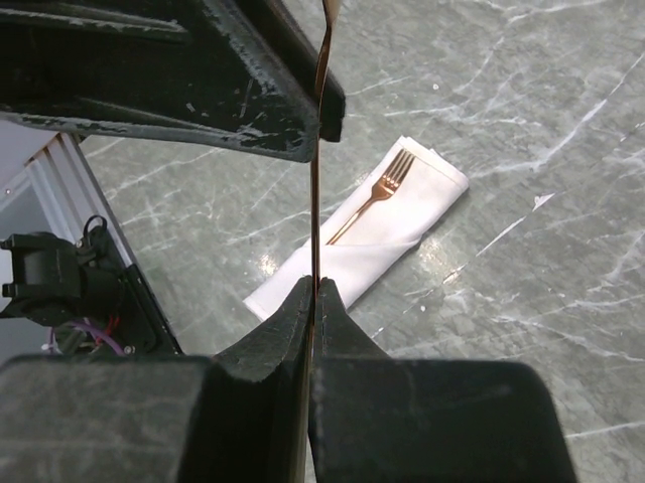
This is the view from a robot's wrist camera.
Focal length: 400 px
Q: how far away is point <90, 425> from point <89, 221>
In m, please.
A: 0.595
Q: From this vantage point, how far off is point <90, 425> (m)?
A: 0.030
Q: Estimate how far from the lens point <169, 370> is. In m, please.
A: 0.033
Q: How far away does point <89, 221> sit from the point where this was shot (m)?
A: 0.537
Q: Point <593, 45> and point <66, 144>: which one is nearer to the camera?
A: point <593, 45>
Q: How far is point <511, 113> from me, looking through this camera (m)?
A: 0.427
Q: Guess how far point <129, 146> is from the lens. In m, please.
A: 0.580
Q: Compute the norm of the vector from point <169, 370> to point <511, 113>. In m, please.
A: 0.471
